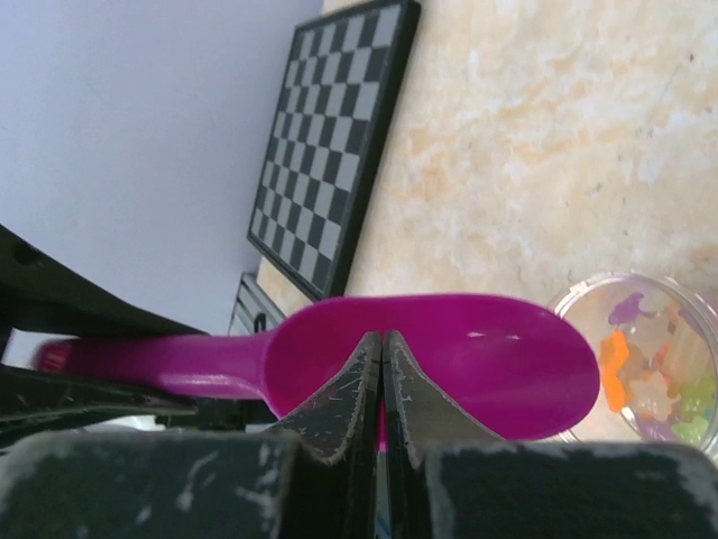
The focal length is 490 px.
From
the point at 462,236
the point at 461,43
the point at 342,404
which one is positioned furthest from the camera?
the point at 461,43

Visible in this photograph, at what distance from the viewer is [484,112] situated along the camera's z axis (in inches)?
14.16

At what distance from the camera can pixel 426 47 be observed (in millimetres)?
439

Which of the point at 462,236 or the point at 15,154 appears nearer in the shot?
the point at 462,236

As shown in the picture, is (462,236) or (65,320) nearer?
(65,320)

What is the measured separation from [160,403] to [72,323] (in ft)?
0.15

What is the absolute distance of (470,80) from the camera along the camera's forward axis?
0.38 meters

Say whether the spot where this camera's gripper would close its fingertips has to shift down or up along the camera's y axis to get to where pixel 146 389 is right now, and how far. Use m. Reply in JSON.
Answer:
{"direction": "down", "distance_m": 0.025}

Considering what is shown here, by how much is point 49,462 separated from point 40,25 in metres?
0.73

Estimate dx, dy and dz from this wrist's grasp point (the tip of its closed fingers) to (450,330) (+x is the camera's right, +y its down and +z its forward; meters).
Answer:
(0.027, 0.002, 0.033)

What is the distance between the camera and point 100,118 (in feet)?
2.13

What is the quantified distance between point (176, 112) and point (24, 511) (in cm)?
72.8

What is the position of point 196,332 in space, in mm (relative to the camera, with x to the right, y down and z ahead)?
(-69, 27, 213)

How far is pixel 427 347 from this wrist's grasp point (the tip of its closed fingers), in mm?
37

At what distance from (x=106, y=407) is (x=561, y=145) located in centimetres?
27.6

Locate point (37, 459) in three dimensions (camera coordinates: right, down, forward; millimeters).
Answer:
(-22, 13, 34)

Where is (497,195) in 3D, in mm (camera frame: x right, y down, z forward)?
(98, -52, 337)

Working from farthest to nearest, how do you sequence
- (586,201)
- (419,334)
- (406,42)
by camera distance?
(406,42) → (586,201) → (419,334)

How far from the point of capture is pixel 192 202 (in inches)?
28.66

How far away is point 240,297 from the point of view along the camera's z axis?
788mm

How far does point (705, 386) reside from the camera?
19.3cm

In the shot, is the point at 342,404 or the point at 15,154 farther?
the point at 15,154

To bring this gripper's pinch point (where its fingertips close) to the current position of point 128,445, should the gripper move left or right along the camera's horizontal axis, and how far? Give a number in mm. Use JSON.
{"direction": "left", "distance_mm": 23}

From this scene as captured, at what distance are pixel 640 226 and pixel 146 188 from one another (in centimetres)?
63.9

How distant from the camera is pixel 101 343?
204 mm

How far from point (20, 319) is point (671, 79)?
0.32 m

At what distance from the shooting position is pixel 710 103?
8.68 inches
